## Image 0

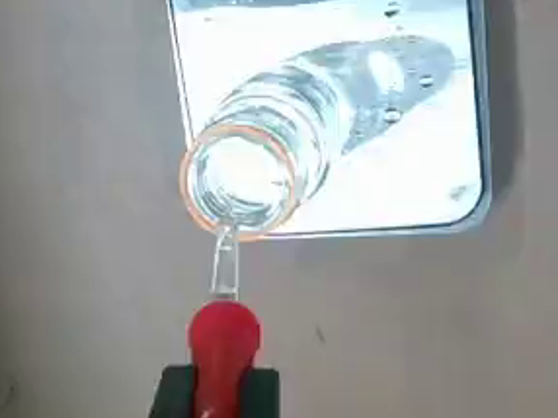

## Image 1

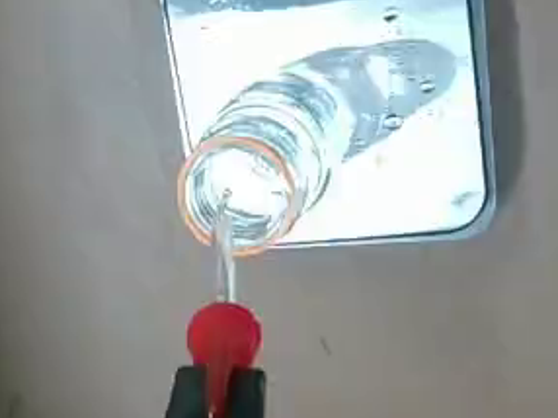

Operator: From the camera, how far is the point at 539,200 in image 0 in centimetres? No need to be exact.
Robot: Depth: 38 cm.
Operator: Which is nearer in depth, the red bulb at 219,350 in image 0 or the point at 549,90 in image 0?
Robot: The red bulb at 219,350 in image 0, it seems.
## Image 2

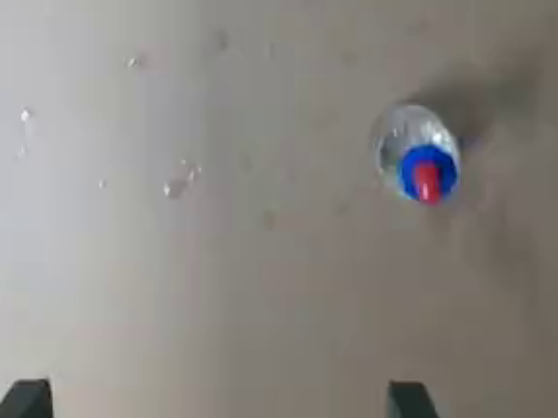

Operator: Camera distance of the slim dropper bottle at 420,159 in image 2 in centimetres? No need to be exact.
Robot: Close to 46 cm.
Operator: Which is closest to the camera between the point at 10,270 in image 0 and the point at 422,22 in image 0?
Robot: It looks like the point at 422,22 in image 0 is nearer.
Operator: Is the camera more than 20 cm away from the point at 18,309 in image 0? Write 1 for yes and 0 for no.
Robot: 1
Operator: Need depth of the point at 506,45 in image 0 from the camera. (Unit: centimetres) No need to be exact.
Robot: The depth is 36 cm.
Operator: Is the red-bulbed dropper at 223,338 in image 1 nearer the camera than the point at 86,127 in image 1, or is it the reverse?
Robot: Closer: the red-bulbed dropper at 223,338 in image 1
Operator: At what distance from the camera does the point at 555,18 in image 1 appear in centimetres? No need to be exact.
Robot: Depth: 34 cm.
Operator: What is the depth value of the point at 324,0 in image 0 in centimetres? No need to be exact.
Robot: Estimated at 33 cm.
